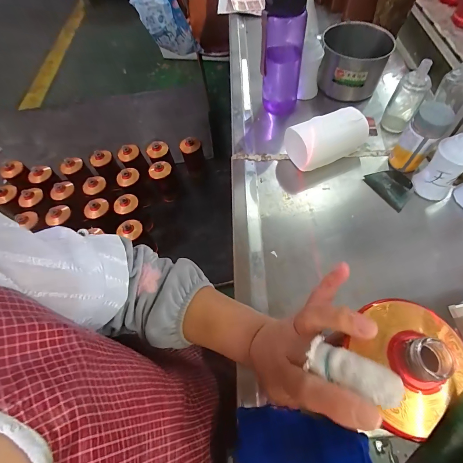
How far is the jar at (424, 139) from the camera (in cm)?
45.1
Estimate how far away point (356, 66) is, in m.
0.521
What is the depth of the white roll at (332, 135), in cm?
49.2
